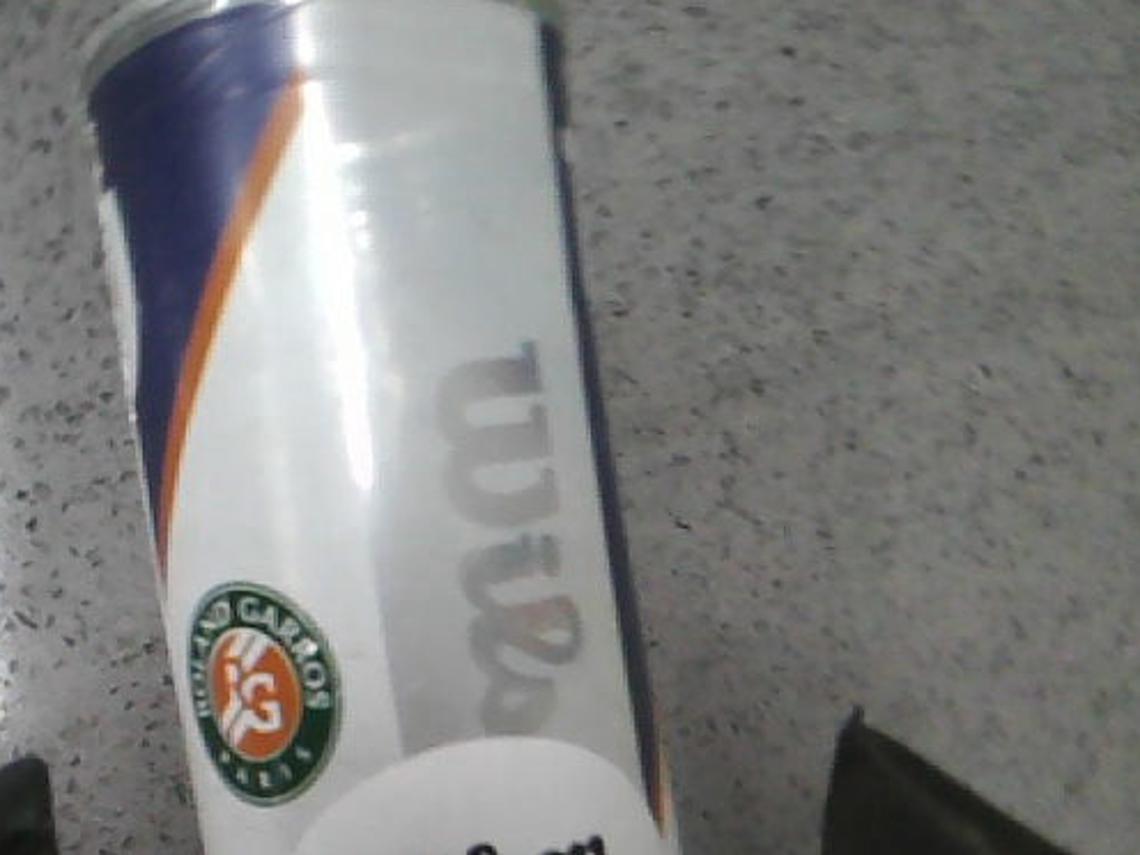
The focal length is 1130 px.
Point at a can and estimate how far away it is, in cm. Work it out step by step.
Position in the image: (426, 773)
Edges: (162, 587), (613, 516)
Apparent size = √((613 - 162)² + (587 - 516)²) = 457 px
Physical size ≈ 6.5 cm
Distance from the camera = focal length × physical size / apparent size = 1130 × 6.5 / 457 = 16.1 cm
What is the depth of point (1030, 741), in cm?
24.8
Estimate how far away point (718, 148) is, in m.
0.24
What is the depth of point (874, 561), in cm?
24.1
